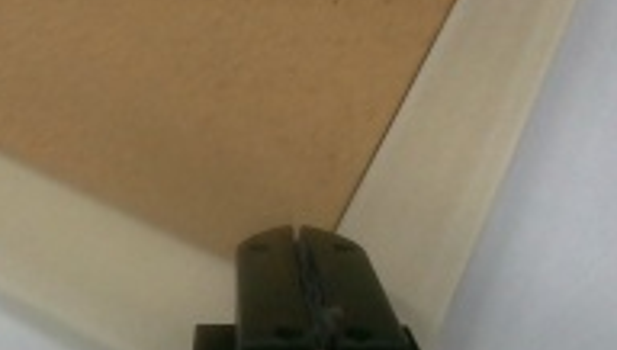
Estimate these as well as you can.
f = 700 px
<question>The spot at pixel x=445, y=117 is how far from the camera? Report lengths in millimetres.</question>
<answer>Close to 162 millimetres.</answer>
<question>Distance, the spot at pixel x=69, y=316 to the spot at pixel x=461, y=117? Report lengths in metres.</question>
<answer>It comes to 0.095 metres.</answer>
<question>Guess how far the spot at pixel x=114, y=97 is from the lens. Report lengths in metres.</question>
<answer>Depth: 0.163 metres.</answer>
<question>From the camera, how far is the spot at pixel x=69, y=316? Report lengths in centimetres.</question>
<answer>It's roughly 12.0 centimetres from the lens.</answer>
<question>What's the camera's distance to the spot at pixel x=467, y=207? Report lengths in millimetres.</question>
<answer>I'd estimate 142 millimetres.</answer>
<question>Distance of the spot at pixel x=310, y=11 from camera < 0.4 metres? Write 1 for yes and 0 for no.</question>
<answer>1</answer>
